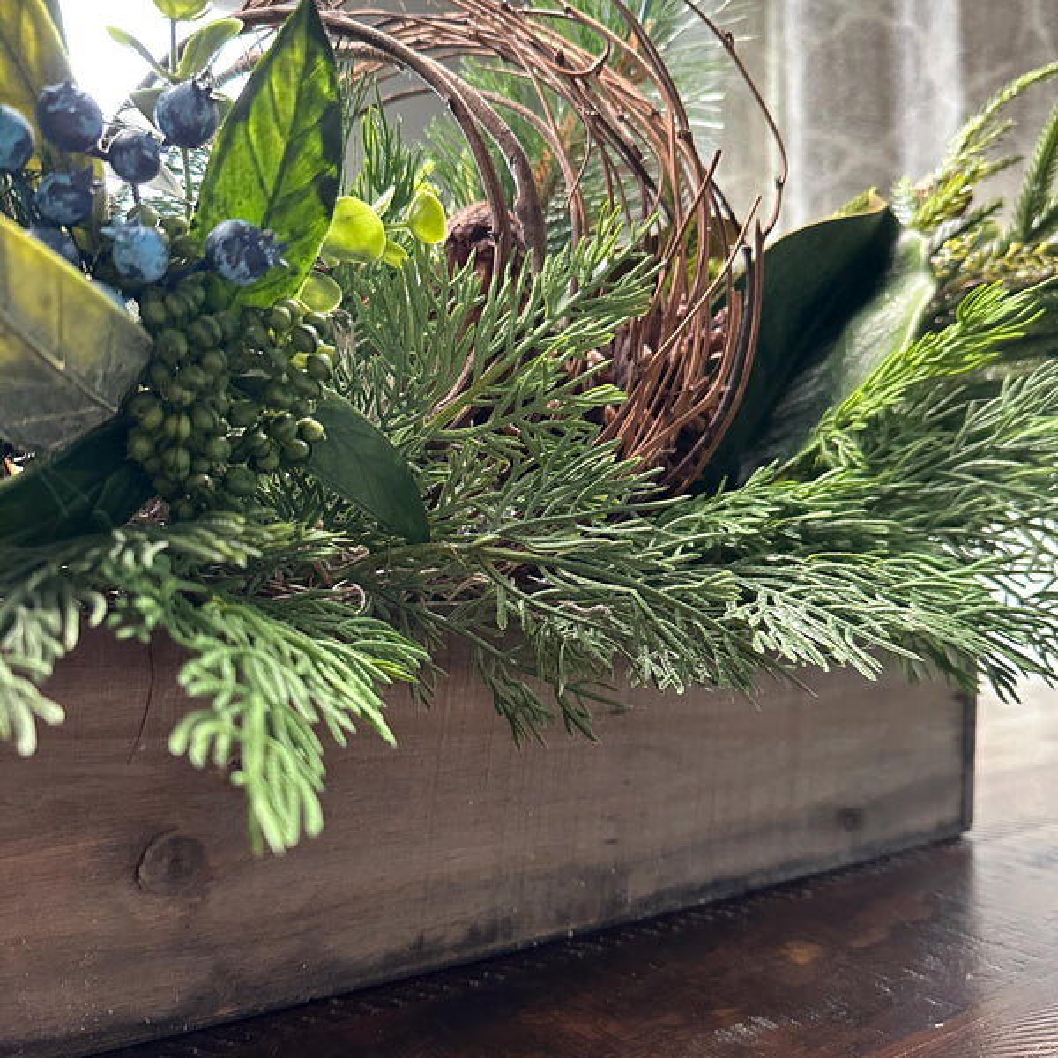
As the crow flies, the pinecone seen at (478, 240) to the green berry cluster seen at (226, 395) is 0.224 m.
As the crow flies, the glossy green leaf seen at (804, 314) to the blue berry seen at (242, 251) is 0.309 m.
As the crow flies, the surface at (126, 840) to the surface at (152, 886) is 0.016 m.
